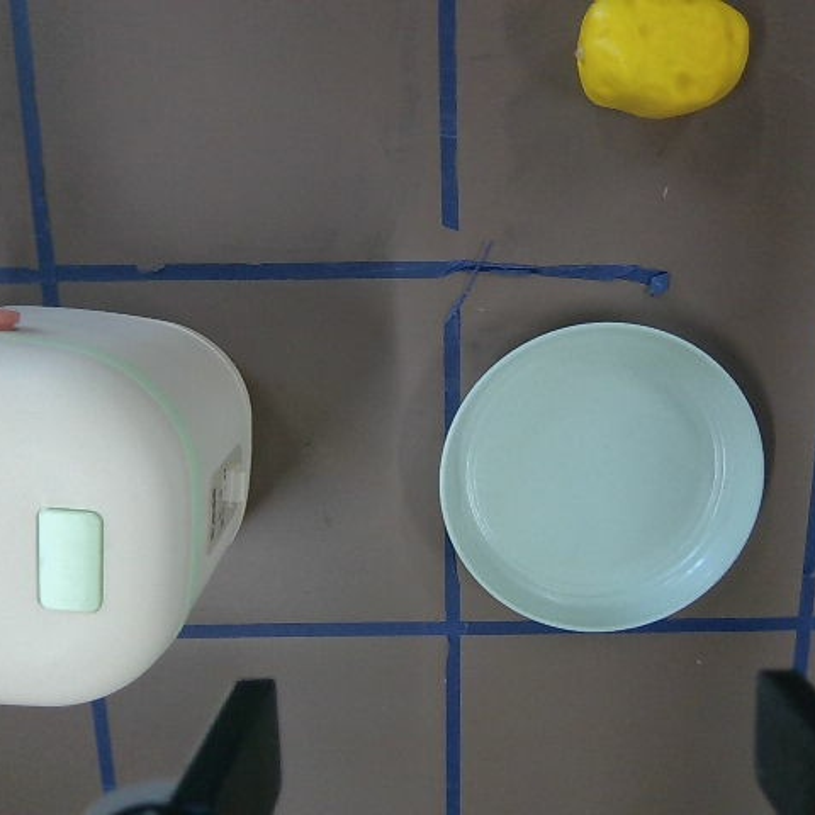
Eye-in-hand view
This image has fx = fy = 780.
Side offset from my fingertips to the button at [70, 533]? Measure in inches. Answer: Left by 6.6 inches
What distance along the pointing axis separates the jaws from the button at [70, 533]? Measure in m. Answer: 0.159 meters
